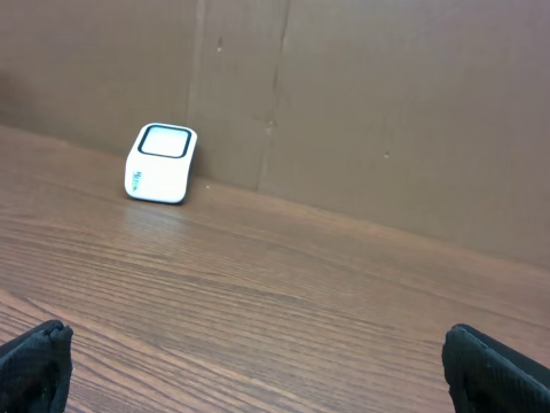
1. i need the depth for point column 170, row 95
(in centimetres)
63.8
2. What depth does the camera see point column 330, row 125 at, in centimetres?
59.0
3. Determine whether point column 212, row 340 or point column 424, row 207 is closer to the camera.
point column 212, row 340
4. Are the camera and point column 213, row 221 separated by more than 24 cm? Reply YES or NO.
YES
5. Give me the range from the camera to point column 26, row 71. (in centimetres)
70.0
